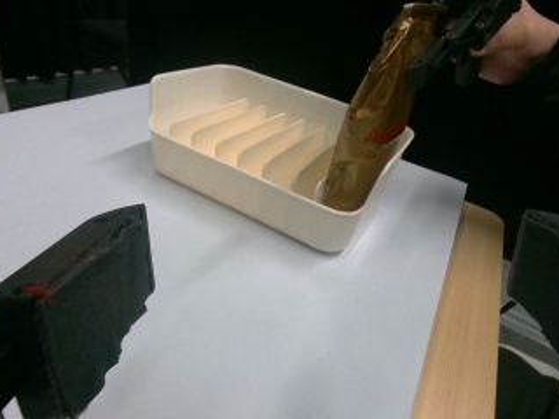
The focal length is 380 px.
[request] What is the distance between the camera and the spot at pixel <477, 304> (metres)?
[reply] 0.339 m.
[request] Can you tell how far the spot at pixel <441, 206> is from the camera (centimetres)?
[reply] It's about 44.5 cm away.
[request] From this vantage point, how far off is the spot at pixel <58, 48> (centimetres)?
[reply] The camera is 217.9 cm from the spot at pixel <58, 48>.
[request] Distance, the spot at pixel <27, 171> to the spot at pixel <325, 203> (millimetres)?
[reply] About 274 mm apart.
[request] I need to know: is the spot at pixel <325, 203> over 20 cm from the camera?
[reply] Yep
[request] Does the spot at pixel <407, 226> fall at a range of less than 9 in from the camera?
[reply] Nope
